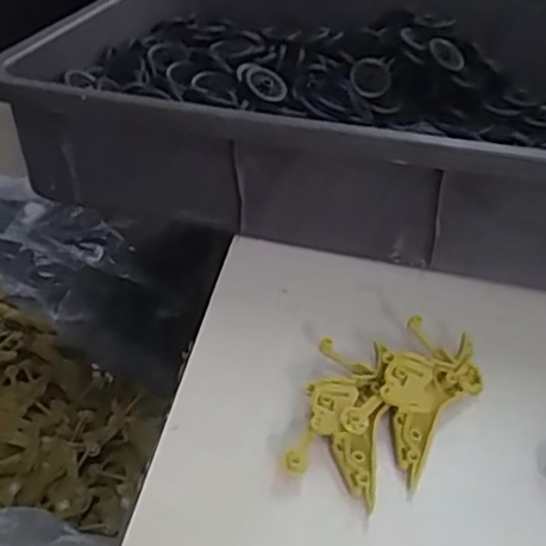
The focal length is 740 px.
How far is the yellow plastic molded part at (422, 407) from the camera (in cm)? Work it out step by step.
Endpoints: (375, 344), (415, 489)
Real size ≈ 7.8 cm
Size in pixels = √((415 - 375)² + (489 - 344)²) = 150 px
Distance = focal length × real size / size in pixels = 740 × 7.8 / 150 = 38.5 cm
